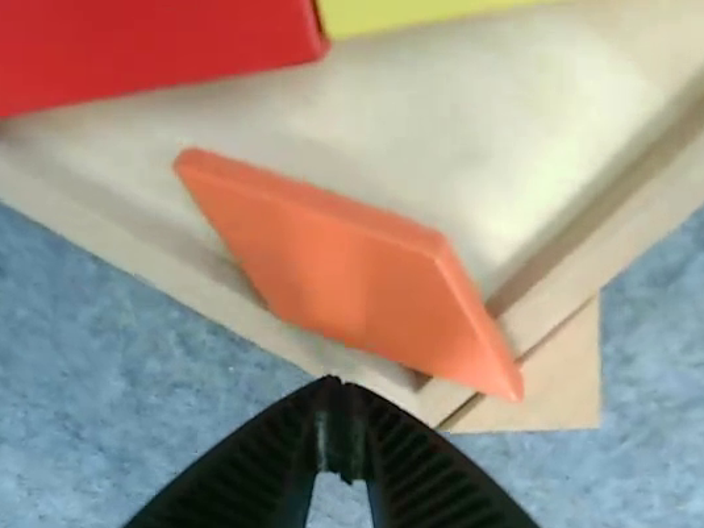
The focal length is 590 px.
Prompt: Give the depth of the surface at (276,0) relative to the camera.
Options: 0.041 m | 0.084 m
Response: 0.084 m

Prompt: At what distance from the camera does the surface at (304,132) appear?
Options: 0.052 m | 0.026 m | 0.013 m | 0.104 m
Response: 0.104 m

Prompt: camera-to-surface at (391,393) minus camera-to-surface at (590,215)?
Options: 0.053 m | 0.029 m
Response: 0.029 m

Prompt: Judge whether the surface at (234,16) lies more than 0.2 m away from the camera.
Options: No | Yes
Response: No

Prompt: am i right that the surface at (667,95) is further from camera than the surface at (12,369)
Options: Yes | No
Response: No

